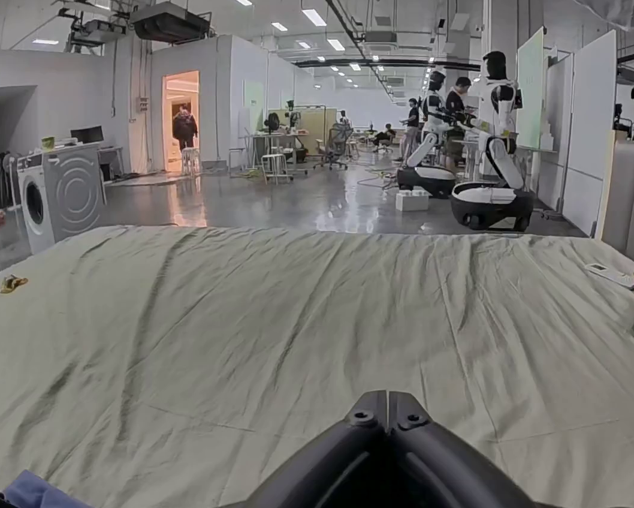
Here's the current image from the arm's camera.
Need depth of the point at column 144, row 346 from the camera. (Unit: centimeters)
51.0 cm

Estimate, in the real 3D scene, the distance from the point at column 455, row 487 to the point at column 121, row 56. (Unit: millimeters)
8719 mm

